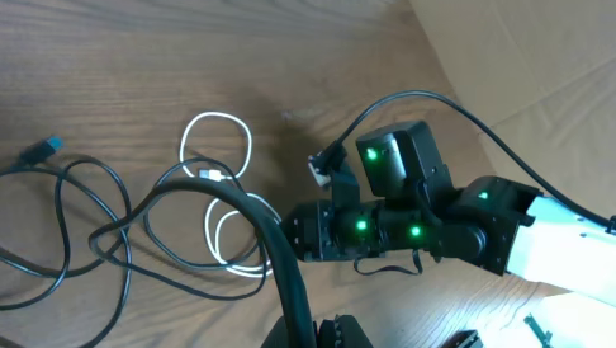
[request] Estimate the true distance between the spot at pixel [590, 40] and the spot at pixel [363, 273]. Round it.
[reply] around 63 centimeters
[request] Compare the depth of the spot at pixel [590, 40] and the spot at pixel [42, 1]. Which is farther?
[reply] the spot at pixel [590, 40]
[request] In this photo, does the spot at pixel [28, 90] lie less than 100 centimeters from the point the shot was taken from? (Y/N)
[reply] Y
